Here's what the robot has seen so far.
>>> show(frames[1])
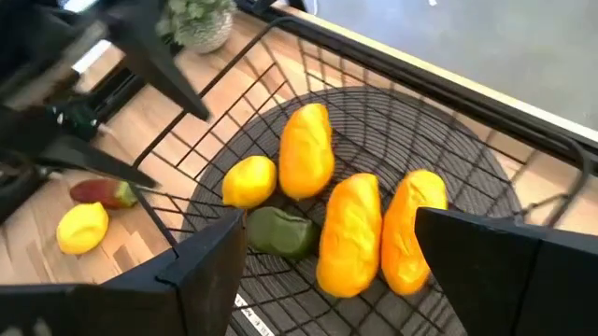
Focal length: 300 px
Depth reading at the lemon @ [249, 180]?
About 33.3 cm from the camera.
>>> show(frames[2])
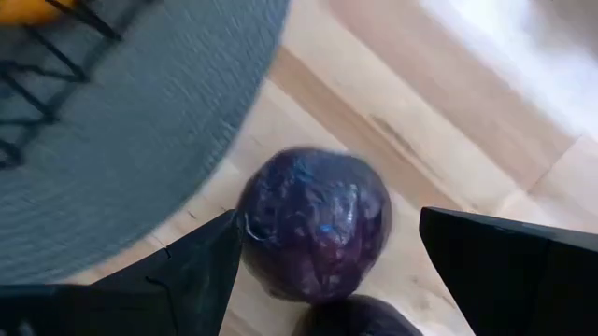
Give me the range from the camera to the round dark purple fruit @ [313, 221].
It's 10.3 cm away.
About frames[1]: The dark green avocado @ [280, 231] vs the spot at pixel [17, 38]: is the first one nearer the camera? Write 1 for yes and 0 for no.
0
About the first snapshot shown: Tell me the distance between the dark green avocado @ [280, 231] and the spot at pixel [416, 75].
roughly 25.7 cm
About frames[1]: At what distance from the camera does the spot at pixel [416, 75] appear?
I'd estimate 37.9 cm.
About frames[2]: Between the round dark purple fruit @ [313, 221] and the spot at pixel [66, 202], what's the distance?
approx 13.3 cm
